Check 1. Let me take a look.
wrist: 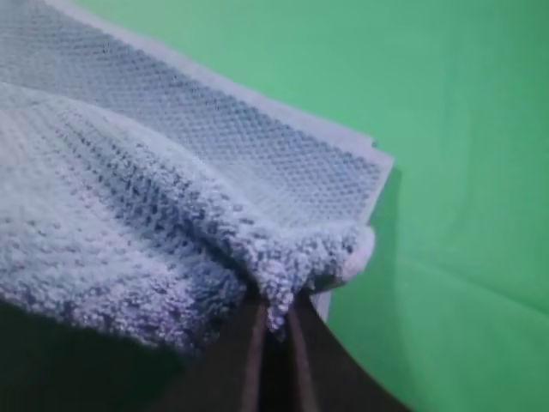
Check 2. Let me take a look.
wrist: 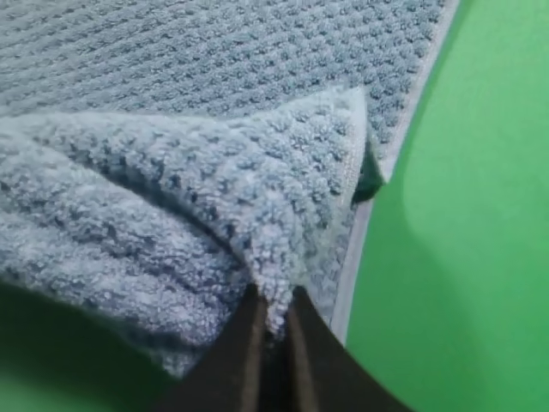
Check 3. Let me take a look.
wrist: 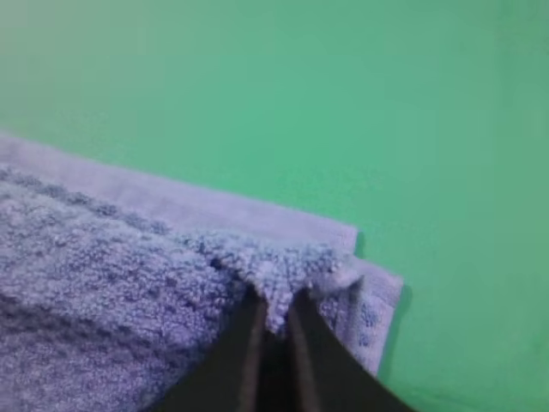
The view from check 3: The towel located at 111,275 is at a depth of 15.0 centimeters.
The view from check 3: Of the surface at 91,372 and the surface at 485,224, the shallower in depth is the surface at 91,372.
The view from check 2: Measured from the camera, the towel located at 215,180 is 13.6 centimeters away.
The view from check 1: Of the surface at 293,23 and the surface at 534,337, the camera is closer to the surface at 534,337.
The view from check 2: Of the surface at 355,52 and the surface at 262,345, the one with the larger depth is the surface at 355,52.
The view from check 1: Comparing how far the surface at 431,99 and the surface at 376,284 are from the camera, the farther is the surface at 431,99.
